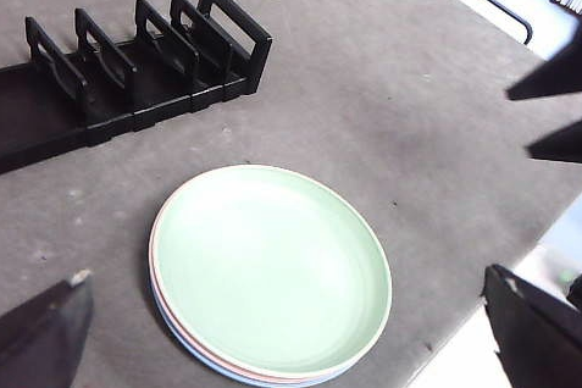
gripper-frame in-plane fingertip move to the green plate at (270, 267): left by 2 cm, down by 20 cm
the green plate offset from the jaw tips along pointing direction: 32 cm
